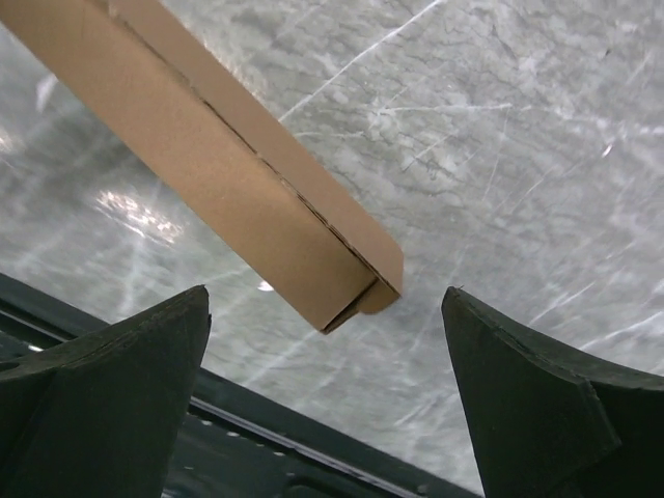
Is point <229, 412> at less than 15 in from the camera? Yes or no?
Yes.

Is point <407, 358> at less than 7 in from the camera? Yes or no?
No.

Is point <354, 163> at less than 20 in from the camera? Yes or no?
Yes.

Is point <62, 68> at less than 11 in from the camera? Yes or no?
Yes.

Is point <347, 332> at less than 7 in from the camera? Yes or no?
No.

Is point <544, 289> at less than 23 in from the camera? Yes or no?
Yes.

